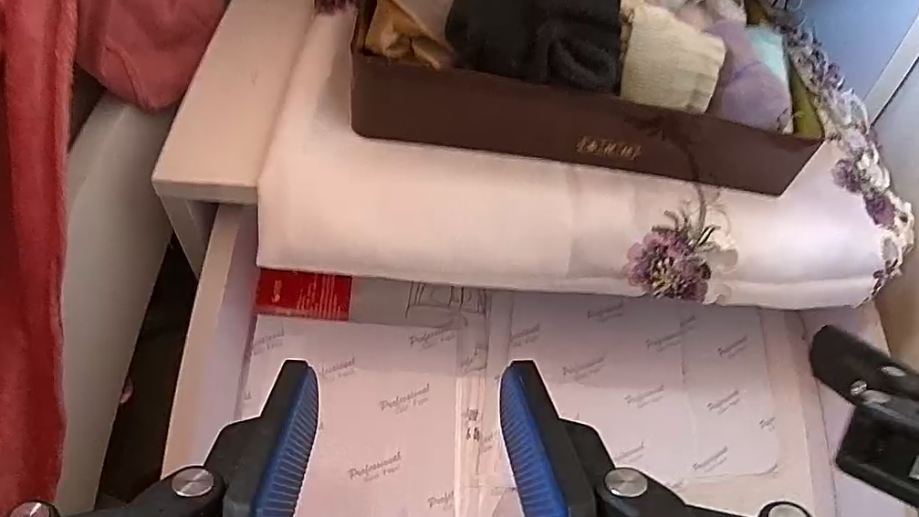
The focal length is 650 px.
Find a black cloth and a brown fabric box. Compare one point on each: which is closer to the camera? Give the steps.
Black cloth: at (523, 22), depth ≈ 28.2 cm
Brown fabric box: at (397, 100), depth ≈ 31.4 cm
Comparison: 28.2 < 31.4
Closer: black cloth
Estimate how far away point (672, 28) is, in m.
0.283
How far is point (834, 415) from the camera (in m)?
0.362
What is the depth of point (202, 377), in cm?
30.6
